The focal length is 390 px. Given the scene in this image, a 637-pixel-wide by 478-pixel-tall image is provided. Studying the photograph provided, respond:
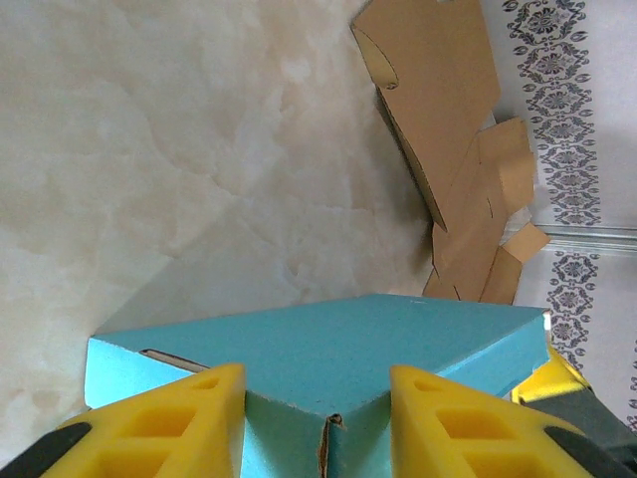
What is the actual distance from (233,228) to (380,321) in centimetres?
9.2

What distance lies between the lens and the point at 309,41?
0.245 meters

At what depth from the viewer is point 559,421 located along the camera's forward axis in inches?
2.60

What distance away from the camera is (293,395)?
92 mm

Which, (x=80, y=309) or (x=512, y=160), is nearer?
(x=80, y=309)

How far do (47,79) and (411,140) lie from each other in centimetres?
27.4

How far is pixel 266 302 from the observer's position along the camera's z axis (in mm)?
237

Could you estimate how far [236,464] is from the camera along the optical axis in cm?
8.5

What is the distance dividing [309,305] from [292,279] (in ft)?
0.068

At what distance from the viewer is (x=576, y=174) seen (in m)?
0.597

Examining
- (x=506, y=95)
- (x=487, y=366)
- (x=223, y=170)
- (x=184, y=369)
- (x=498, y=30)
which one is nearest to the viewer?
(x=184, y=369)

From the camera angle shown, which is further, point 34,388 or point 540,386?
point 540,386

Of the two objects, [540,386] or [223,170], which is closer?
[223,170]

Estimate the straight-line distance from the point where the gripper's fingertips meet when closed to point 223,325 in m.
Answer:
0.104

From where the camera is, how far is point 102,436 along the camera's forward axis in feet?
0.198

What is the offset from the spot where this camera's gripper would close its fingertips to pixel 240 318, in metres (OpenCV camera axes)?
(-0.039, 0.006, 0.114)

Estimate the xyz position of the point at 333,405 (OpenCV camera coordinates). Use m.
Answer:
(0.005, 0.036, 0.087)

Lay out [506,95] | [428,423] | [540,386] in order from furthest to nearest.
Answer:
1. [506,95]
2. [540,386]
3. [428,423]

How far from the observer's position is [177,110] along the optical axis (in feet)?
0.603

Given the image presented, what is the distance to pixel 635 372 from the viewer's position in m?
0.601

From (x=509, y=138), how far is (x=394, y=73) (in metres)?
0.234

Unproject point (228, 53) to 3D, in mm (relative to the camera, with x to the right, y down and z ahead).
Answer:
(-43, -98, 202)

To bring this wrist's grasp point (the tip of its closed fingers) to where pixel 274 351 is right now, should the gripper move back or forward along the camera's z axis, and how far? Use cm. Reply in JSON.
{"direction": "forward", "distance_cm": 4.3}

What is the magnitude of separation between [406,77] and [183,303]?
262mm

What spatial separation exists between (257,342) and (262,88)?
14.3 cm

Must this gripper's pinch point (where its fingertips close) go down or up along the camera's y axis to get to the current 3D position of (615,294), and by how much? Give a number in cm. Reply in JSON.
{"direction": "down", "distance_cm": 5.5}

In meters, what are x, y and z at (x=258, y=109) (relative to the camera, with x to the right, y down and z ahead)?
(-0.030, -0.075, 0.220)
